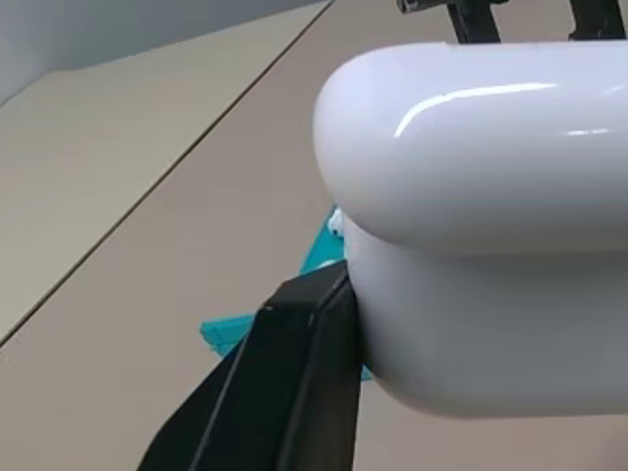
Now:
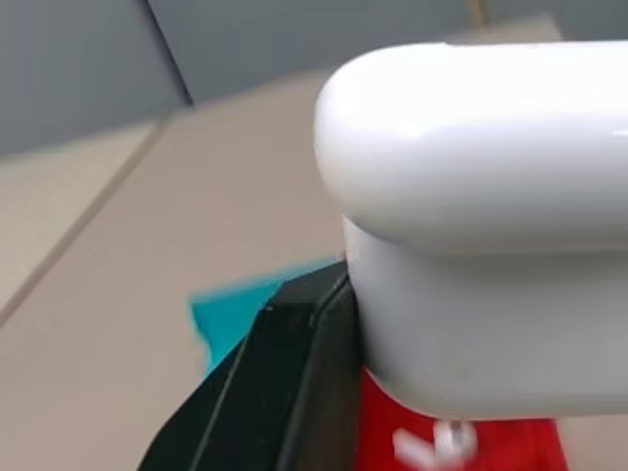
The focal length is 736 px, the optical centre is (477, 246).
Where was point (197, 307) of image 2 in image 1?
hidden
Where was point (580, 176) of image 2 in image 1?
moved
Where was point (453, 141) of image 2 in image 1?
moved
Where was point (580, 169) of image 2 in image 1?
moved
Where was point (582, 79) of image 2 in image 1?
moved
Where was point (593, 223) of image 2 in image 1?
moved
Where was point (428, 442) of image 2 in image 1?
hidden
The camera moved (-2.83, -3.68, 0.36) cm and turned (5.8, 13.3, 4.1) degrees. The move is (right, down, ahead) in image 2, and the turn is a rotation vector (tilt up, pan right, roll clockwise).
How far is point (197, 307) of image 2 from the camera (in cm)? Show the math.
Match in image 1: hidden, so can't triangulate
Depth by eye ~ 32.5 cm
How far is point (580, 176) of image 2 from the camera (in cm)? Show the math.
Match in image 1: it moved, so can't triangulate
Depth by eye ~ 7.0 cm
